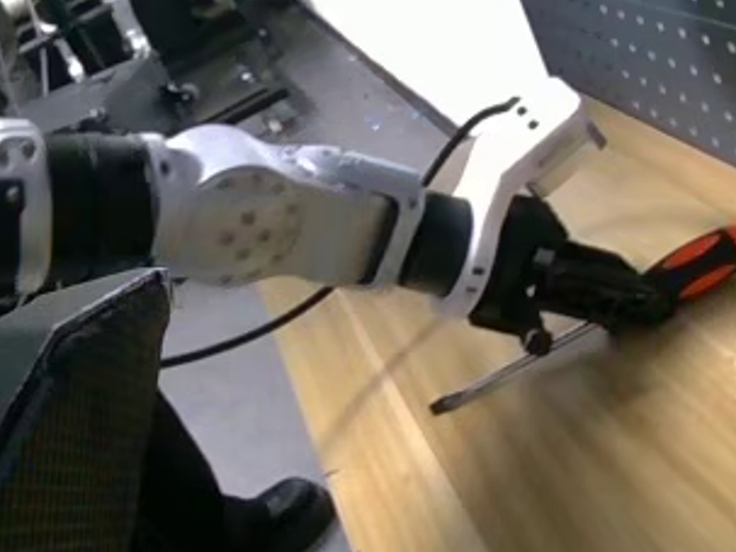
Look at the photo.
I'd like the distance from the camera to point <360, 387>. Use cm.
57.5 cm from the camera.

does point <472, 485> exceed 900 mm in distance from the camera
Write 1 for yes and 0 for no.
0

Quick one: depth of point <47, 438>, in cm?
About 7.2 cm.

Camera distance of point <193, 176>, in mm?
Its depth is about 376 mm.

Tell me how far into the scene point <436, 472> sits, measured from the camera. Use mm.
Looks like 483 mm.

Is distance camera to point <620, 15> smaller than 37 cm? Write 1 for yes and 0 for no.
0

